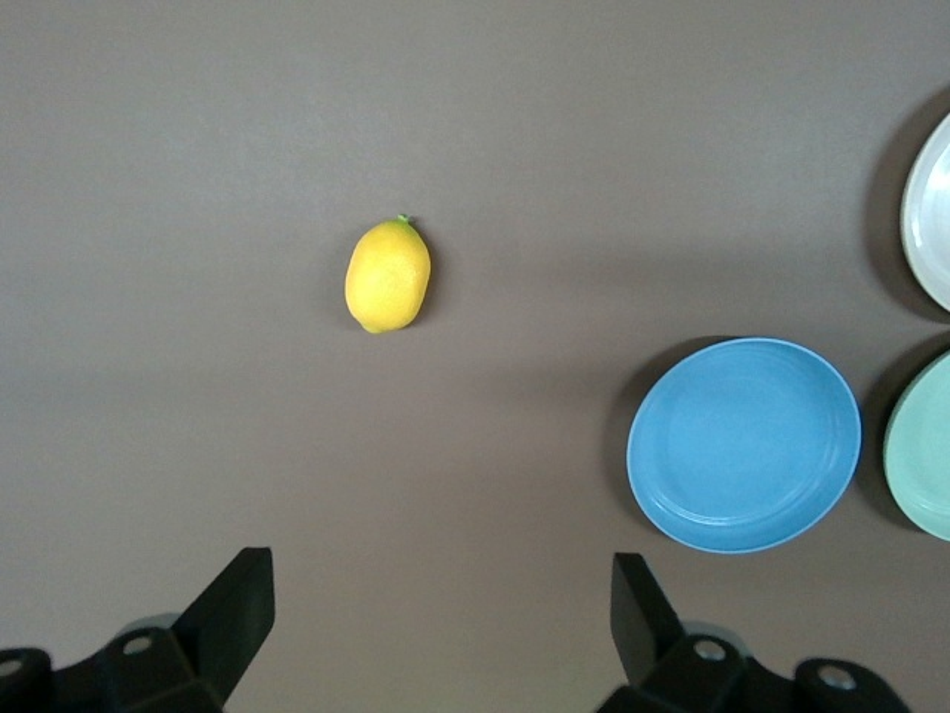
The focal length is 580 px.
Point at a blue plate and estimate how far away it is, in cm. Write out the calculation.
Pixel: (744, 446)
Opposite edges: (628, 445), (860, 445)
Span in pixels = 860 - 628 = 232 px
Actual span: about 19.5 cm
Distance = focal length * actual span / span in pixels = 580 * 19.5 / 232 = 48.8 cm
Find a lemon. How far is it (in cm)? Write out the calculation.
Pixel: (391, 266)
Opposite edges: (387, 222), (387, 330)
Span in pixels = 330 - 222 = 108 px
Actual span: about 8.3 cm
Distance = focal length * actual span / span in pixels = 580 * 8.3 / 108 = 44.6 cm
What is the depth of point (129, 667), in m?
0.10
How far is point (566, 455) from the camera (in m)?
0.52
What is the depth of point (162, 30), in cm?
43.7
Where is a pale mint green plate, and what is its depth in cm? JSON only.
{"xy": [918, 430], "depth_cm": 49.3}
